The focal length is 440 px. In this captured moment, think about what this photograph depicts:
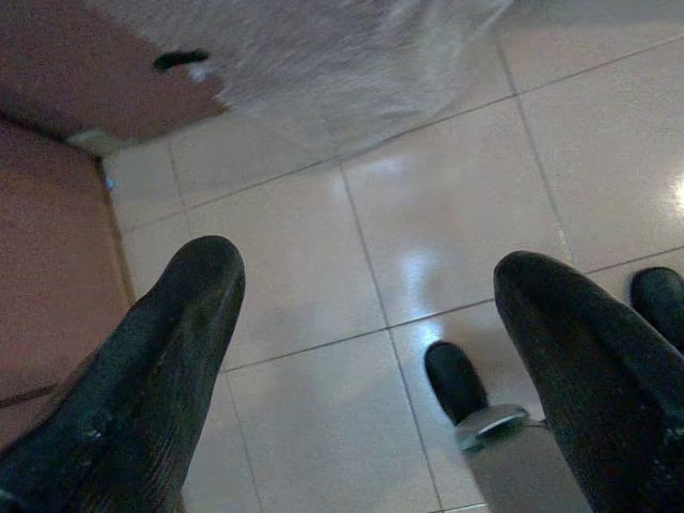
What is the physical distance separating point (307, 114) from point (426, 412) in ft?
1.568

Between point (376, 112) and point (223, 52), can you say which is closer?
point (223, 52)

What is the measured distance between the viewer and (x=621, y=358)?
6.3 centimetres

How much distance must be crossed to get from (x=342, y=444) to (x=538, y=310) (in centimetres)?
67.2

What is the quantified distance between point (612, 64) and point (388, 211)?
15.56 inches

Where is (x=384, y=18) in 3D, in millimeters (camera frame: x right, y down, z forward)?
(39, -238, 426)

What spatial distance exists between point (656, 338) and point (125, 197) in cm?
87.0

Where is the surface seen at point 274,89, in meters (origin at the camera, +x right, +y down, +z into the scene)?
(-0.084, -0.197, 0.505)

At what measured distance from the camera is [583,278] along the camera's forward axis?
8.5 cm

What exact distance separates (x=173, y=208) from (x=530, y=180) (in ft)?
1.985

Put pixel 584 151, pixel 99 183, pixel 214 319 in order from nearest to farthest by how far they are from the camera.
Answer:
pixel 214 319
pixel 584 151
pixel 99 183

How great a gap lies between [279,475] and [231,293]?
0.719 m

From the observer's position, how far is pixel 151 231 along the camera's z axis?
78.0 centimetres

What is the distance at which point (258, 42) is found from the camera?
1.363 ft

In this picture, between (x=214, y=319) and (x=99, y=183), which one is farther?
(x=99, y=183)

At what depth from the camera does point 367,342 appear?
687 mm

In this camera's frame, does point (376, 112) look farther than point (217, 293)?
Yes

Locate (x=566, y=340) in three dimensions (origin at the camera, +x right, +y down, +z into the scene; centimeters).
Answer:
(3.9, 1.5, 7.5)

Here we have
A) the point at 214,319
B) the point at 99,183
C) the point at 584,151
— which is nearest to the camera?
the point at 214,319

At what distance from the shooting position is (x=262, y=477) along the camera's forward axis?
0.719m

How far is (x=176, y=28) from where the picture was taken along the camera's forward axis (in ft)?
1.217

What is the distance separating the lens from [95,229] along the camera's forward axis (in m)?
0.731

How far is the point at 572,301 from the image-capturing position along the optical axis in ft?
0.251
